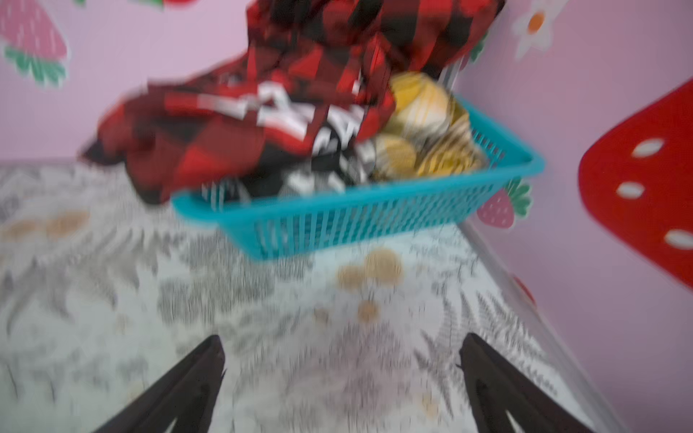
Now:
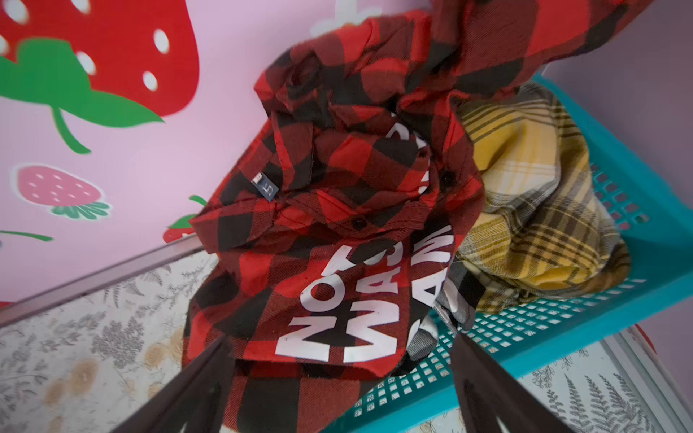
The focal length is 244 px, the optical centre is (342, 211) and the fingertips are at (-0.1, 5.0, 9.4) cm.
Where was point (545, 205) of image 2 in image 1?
[440, 134]
